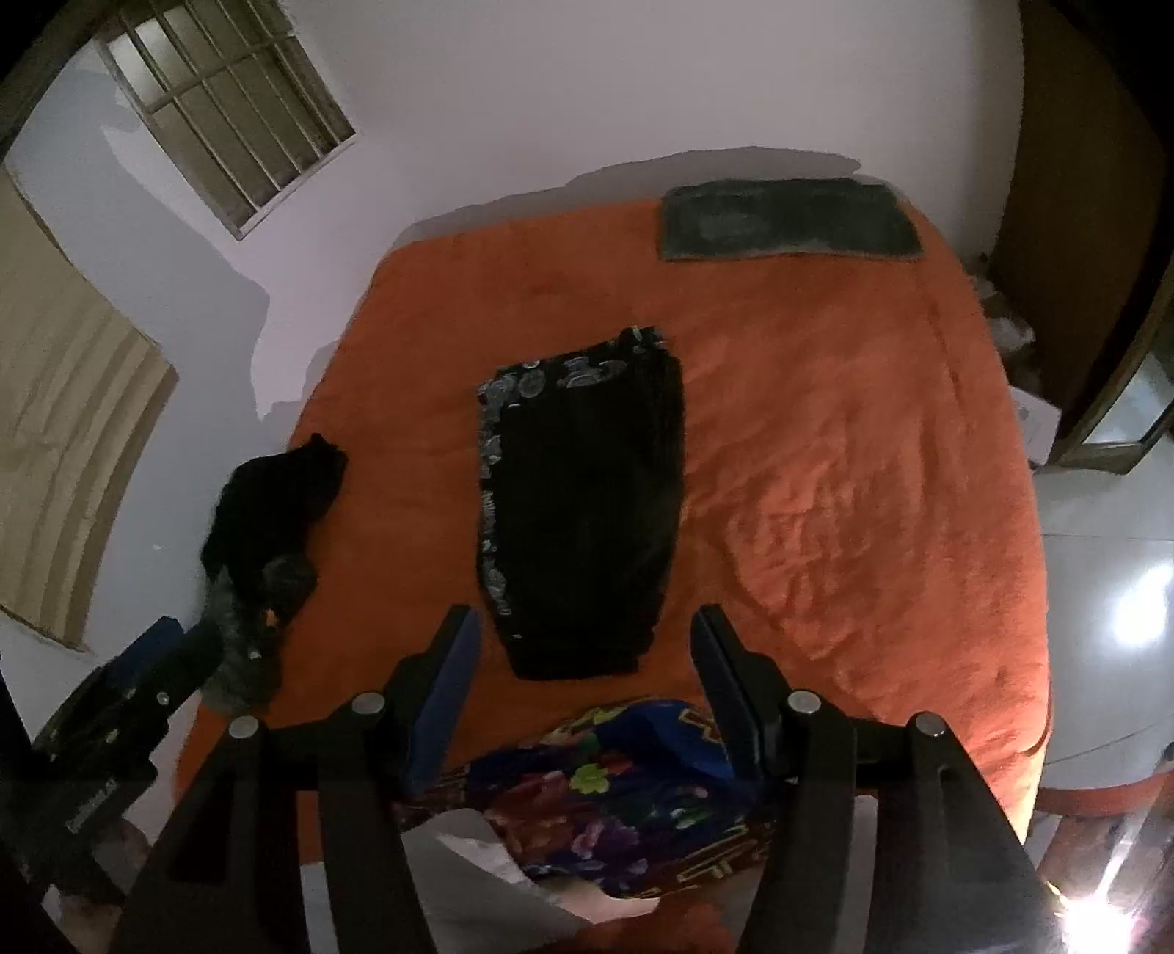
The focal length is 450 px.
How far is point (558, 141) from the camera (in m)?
0.87
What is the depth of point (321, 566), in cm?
69.7
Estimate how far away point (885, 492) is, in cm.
49.3
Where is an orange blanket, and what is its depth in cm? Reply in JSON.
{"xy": [858, 518], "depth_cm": 49.5}
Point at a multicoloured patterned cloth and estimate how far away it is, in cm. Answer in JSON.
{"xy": [629, 800], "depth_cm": 38.1}
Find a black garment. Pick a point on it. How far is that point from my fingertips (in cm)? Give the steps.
Where the fingertips would meet: pixel (590, 612), depth ≈ 12.9 cm
Black garment: pixel (585, 432), depth ≈ 64.3 cm
Forward = object depth - fingertip depth = 64.3 - 12.9 = 51.4 cm
Right of the fingertips ≈ -0.4 cm
Down from the fingertips ≈ -11.9 cm
Distance = √(forward² + right² + down²) = √(51.4² + (-0.4)² + (-11.9)²) = 52.8 cm
